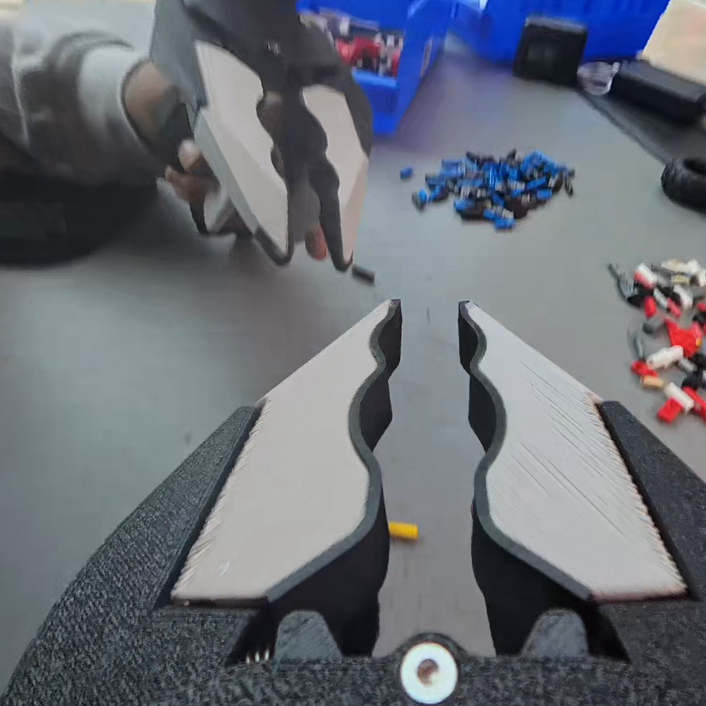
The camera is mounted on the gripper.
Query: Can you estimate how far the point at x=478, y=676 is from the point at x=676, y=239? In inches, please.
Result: ~16.4 inches
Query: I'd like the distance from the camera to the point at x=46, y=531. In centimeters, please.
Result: ~22.4 centimeters
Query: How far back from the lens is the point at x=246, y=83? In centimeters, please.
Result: ~21.5 centimeters
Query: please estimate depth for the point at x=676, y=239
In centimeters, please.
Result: ~35.8 centimeters
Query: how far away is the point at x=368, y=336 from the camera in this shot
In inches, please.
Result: ~4.6 inches
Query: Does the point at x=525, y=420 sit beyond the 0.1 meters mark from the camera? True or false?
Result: False
